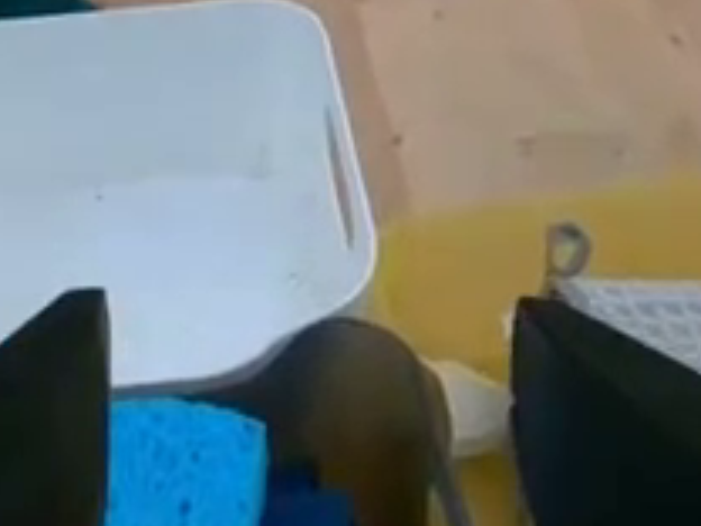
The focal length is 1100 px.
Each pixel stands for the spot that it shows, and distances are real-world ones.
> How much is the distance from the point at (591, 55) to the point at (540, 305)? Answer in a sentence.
The distance from the point at (591, 55) to the point at (540, 305) is 15.5 in.
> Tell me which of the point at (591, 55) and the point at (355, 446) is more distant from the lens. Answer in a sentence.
Comparing the point at (355, 446) and the point at (591, 55), the more distant object is the point at (591, 55).
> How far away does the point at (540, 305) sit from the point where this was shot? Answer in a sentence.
From the lens, the point at (540, 305) is about 4.2 in away.
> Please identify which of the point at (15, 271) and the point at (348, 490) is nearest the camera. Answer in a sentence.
Comparing the point at (15, 271) and the point at (348, 490), the smaller distance from the camera belongs to the point at (348, 490).
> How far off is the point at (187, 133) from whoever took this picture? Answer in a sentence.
The camera is separated from the point at (187, 133) by 16.0 in.
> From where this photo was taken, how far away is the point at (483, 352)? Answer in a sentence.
In camera coordinates, the point at (483, 352) has a depth of 14.1 in.
